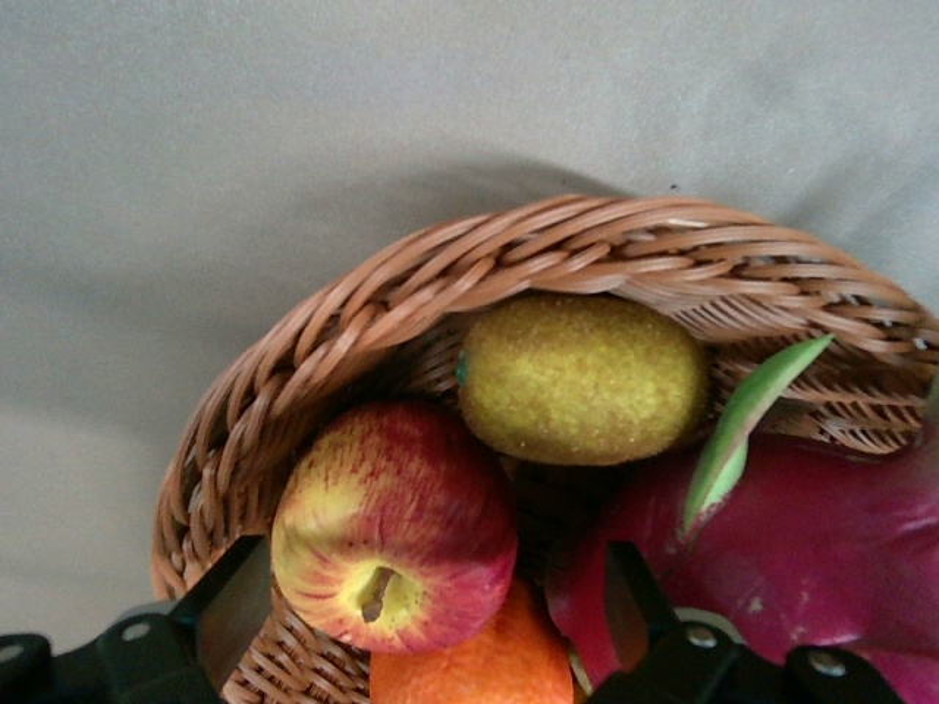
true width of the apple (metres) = 0.066
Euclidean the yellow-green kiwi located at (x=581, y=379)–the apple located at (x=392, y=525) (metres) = 0.059
